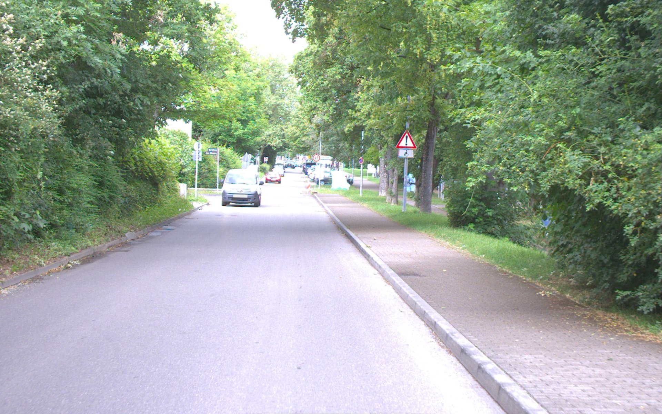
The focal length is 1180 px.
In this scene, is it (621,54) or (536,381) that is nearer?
(536,381)

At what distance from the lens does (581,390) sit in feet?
27.6

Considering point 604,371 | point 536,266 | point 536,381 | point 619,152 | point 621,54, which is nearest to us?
point 536,381

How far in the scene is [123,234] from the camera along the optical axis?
2803 centimetres

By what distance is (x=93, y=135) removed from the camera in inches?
979

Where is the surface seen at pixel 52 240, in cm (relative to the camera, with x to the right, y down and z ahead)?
(-517, 70, 2213)

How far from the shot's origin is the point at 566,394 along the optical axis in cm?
819

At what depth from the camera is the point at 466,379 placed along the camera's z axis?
31.5 ft

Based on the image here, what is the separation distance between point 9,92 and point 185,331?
5.75 meters

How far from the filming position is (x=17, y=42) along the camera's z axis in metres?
15.9

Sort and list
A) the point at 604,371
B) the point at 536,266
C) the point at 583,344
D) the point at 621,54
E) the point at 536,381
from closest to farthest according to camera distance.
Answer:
the point at 536,381 < the point at 604,371 < the point at 583,344 < the point at 621,54 < the point at 536,266

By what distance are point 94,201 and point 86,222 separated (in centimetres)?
43

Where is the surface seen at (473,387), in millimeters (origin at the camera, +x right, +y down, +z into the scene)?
(1128, 1428, 9192)

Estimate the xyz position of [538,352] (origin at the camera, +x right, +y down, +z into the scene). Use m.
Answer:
(1.86, 1.32, 10.50)

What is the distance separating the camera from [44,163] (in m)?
18.2

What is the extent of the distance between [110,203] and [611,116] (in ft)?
57.9

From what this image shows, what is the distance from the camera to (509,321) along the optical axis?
12785 mm

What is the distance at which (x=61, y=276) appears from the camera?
18.8m

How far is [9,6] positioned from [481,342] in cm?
821

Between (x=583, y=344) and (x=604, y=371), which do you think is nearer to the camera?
(x=604, y=371)

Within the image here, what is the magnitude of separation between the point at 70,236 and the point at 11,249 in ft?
13.5

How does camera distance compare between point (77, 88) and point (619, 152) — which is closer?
point (619, 152)

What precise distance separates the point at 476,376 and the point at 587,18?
5.23m
